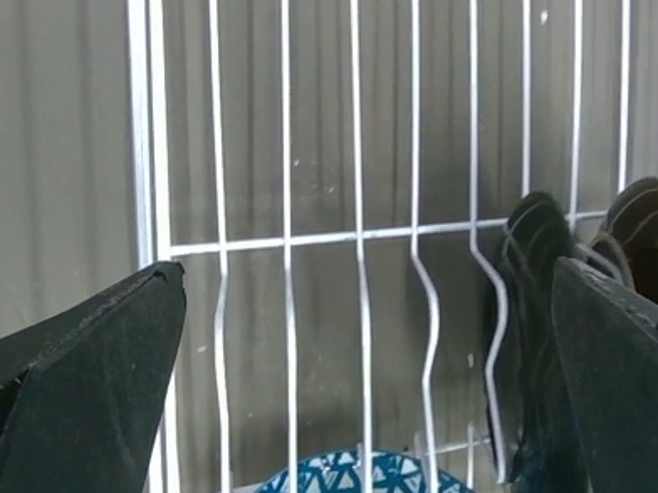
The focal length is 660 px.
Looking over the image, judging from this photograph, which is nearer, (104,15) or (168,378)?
(168,378)

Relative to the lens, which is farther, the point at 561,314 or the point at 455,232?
the point at 455,232

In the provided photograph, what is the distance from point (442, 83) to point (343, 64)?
0.053m

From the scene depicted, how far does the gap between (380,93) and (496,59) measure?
0.068m

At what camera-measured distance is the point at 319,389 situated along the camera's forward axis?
32.0 cm

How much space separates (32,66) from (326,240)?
143 mm

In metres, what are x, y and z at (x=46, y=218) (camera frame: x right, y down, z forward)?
(-0.112, -0.011, 0.266)

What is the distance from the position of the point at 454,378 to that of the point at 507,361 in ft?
0.329

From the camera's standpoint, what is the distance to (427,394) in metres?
0.338

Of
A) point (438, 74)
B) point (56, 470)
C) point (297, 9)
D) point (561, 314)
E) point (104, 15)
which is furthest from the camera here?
point (438, 74)

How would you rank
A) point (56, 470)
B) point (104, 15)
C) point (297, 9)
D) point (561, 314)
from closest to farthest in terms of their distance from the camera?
point (56, 470)
point (561, 314)
point (104, 15)
point (297, 9)

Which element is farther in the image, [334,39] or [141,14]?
[334,39]

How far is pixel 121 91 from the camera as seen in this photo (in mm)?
267

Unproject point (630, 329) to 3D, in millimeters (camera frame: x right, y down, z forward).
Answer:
(47, 13, 101)

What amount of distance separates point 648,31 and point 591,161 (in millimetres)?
84

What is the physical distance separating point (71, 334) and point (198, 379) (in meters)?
0.201

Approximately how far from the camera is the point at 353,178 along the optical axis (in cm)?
30.8

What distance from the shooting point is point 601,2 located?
0.342 metres

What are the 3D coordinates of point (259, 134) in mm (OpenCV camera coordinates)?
(-31, -50, 289)

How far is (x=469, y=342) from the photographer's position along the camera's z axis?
345 mm

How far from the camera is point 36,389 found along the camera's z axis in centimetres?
8.9

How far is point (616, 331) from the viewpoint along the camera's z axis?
10.7cm

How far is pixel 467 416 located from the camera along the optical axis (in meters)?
0.353
